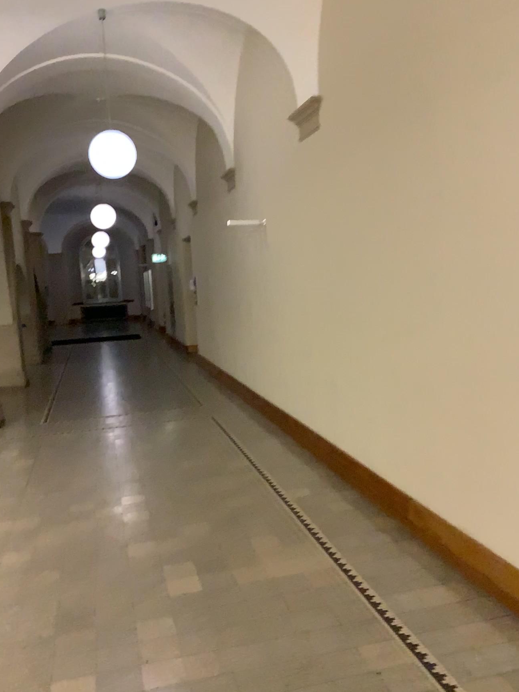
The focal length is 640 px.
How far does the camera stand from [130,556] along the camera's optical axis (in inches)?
163

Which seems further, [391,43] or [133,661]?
[391,43]

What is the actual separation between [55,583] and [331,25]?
4444mm

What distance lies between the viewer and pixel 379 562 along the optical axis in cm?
389

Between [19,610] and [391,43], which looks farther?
[391,43]

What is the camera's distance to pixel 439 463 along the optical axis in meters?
3.95

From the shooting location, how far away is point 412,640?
3048 mm

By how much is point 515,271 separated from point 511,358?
0.44 meters

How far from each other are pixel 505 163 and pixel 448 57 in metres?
0.81

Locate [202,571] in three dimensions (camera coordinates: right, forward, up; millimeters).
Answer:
(-345, 3902, -1369)

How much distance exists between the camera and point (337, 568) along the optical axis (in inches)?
151

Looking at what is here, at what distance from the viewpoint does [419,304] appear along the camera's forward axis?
404cm

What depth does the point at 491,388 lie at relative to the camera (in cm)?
338

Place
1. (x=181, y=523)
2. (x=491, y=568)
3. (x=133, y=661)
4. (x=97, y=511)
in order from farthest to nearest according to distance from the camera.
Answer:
(x=97, y=511) → (x=181, y=523) → (x=491, y=568) → (x=133, y=661)

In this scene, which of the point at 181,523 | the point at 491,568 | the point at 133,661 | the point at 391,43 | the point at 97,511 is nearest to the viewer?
the point at 133,661

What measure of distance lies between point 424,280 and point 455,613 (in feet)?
6.20

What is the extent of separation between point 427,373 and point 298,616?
5.38ft

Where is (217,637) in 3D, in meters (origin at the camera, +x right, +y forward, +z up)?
(-0.21, 3.18, -1.44)

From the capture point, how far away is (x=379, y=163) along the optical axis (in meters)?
4.37

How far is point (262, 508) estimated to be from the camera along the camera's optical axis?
15.9 feet

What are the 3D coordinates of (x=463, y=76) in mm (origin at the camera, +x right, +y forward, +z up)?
(1087, 3350, 1434)

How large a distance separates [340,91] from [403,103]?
0.96 m

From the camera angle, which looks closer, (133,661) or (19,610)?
(133,661)
